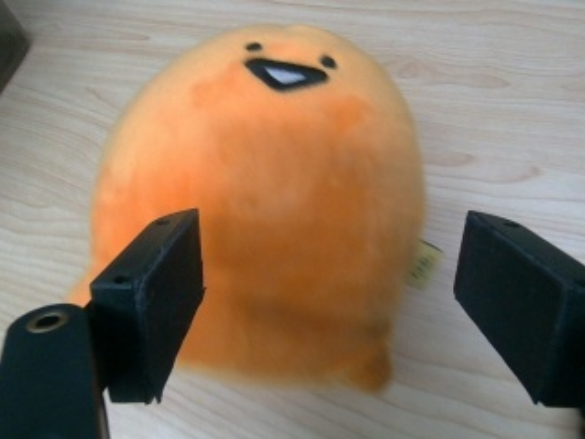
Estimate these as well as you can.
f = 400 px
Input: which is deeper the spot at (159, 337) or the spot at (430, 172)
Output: The spot at (430, 172).
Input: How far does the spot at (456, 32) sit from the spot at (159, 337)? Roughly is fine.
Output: 27 centimetres.
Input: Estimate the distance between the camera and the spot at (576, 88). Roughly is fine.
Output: 23 centimetres.
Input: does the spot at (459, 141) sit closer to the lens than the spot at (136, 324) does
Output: Nope.
